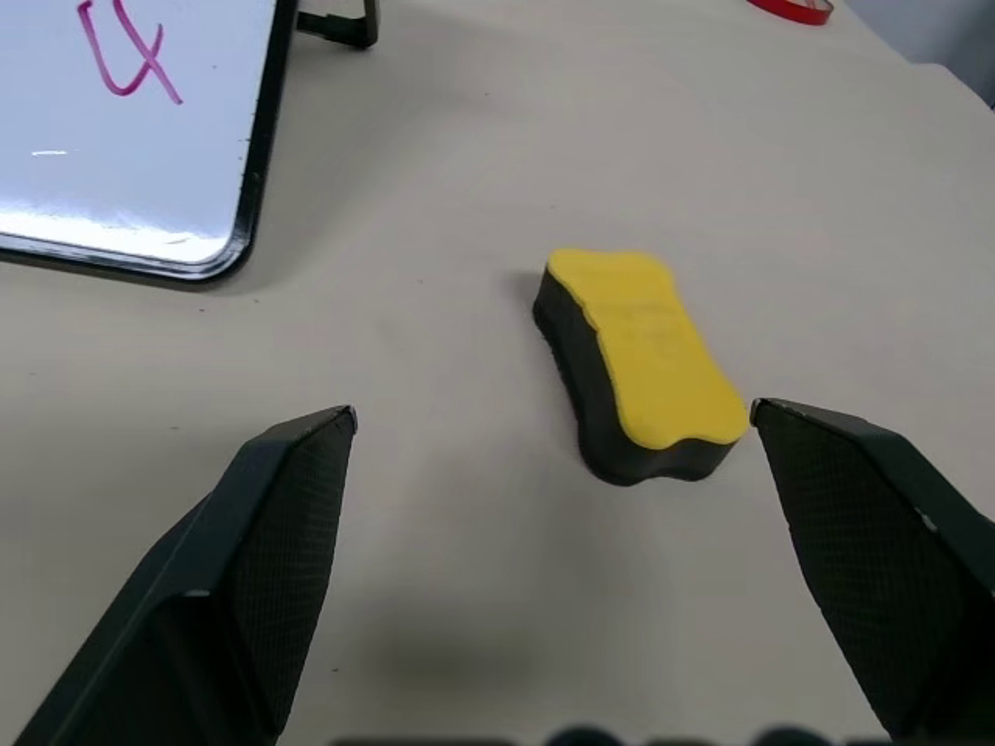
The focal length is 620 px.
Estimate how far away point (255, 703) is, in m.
0.06
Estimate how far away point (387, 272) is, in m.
0.18
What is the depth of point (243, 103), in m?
0.16
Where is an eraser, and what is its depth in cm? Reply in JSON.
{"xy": [642, 361], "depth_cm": 14.8}
